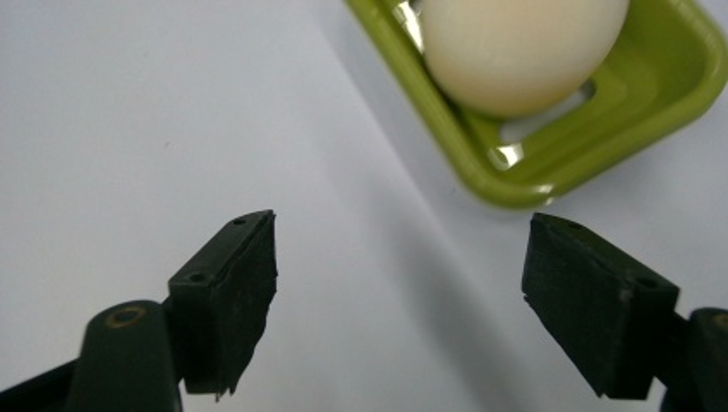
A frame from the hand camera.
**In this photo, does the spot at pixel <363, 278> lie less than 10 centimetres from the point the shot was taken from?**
No.

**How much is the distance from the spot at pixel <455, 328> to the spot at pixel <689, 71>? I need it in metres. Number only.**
0.120

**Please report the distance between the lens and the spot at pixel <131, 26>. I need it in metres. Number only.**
0.196

